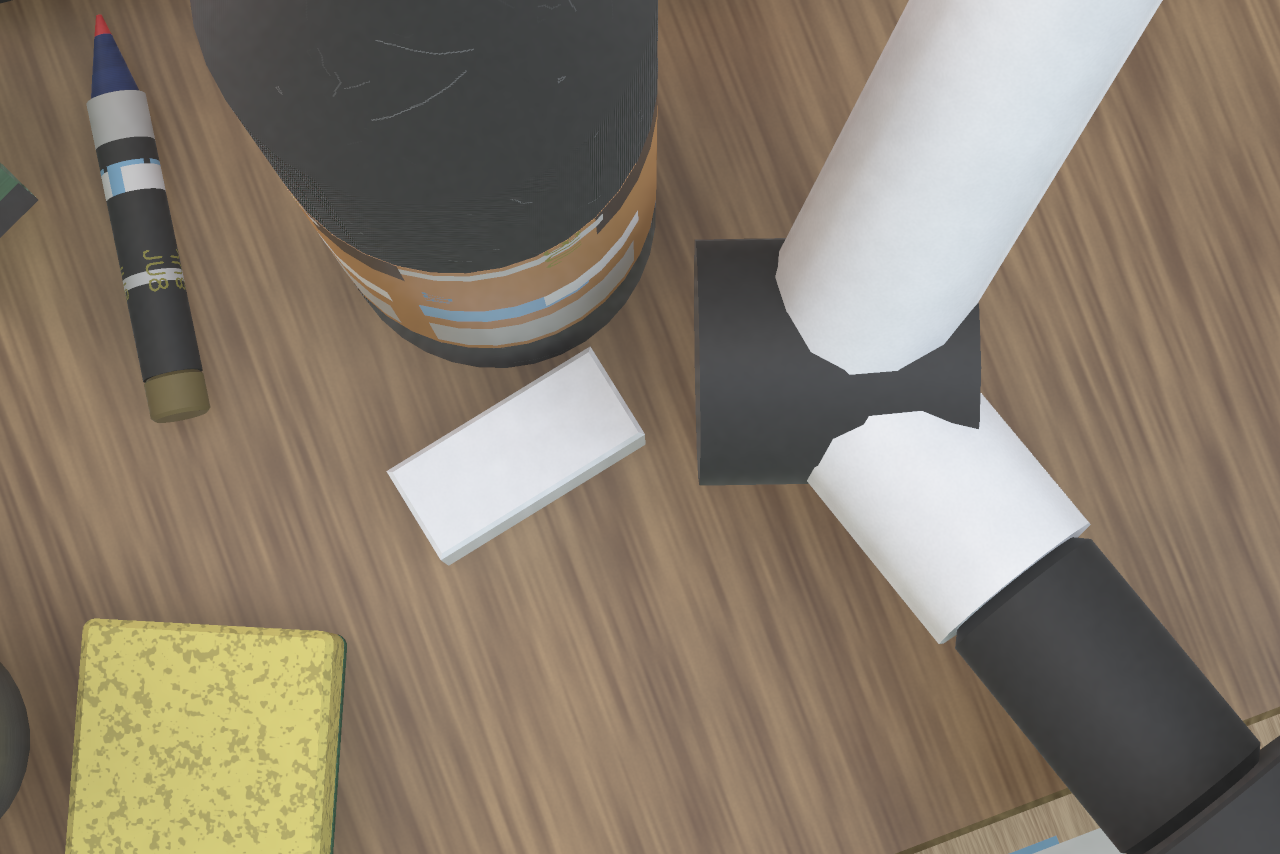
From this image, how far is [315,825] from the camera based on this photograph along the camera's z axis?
65.9 cm

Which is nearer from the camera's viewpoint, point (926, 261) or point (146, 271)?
point (926, 261)

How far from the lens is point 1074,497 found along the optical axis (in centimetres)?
69.9

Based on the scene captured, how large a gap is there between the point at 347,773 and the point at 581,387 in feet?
0.405

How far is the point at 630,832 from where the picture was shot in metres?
0.690

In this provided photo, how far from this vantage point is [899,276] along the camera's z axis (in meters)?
0.569

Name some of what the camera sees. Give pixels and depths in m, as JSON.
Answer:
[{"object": "marker", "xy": [144, 237], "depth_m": 0.692}]

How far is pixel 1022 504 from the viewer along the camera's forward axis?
0.592 metres

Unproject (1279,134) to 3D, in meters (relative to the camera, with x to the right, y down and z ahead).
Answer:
(0.177, -0.081, 0.710)

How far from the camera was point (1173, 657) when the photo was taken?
1.935ft

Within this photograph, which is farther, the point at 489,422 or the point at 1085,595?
the point at 489,422

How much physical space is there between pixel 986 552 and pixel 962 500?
0.52 inches

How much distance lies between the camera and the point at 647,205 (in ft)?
2.062

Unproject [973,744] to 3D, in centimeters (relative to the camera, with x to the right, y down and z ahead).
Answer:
(9.0, 8.6, 69.2)

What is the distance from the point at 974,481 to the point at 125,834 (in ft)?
0.783

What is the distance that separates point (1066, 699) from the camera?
0.585 metres

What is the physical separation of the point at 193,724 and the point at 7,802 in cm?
5.7

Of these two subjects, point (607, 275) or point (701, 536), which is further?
point (701, 536)
